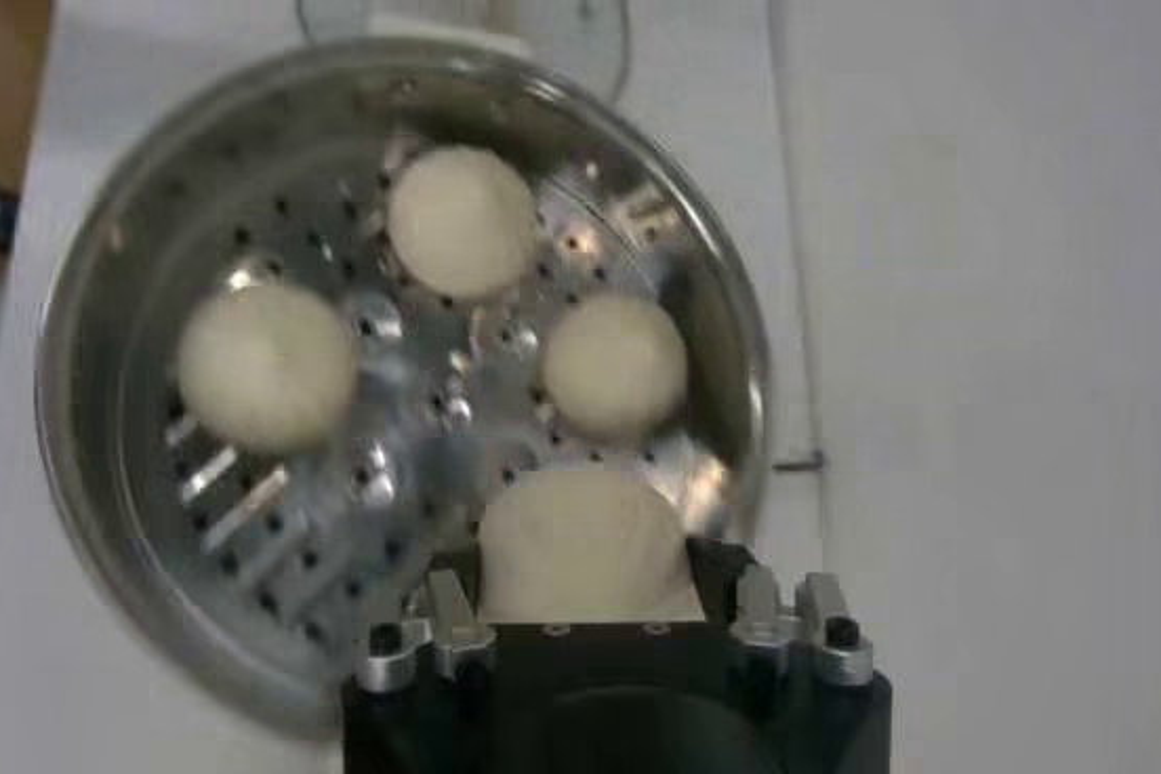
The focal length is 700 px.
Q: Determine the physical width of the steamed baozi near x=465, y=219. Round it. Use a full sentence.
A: Measured across, the steamed baozi near x=465, y=219 comes to 0.07 meters.
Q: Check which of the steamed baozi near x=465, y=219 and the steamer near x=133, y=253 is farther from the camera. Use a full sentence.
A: Of the steamed baozi near x=465, y=219 and the steamer near x=133, y=253, the one with the larger depth is the steamed baozi.
